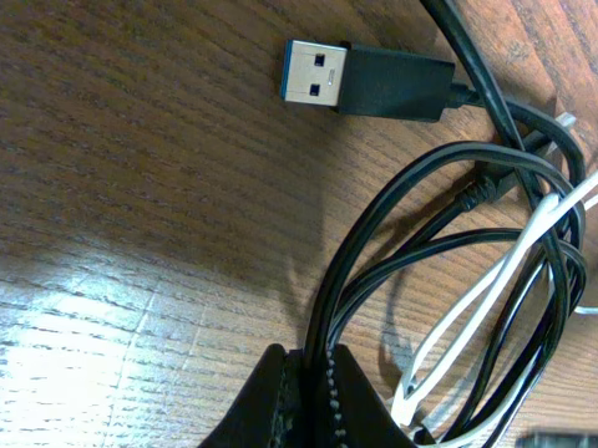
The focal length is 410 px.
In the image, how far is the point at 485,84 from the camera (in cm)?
10.4

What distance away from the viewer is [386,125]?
104mm

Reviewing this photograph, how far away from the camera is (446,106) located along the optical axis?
0.108 meters

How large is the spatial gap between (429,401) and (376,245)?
0.092m

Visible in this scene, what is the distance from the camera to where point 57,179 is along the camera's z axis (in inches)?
3.04

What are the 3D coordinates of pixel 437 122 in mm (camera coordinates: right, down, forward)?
(39, -28, 111)

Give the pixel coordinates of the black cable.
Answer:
[406,250]

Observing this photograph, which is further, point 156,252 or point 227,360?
point 227,360

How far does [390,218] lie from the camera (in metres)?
0.118

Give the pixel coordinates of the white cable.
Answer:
[506, 266]

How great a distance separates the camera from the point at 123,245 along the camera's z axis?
8.8 cm

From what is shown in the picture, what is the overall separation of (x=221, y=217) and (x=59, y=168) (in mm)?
34

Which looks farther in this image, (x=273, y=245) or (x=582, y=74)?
(x=582, y=74)

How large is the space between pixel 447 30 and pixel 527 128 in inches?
1.95

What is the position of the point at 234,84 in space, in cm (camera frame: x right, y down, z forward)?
(-1.3, -2.9, 8.4)

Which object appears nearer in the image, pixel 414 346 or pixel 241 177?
pixel 241 177

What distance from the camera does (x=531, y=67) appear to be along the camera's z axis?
11.8cm

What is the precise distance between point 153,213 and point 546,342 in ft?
0.554

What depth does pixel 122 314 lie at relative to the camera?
9.4cm
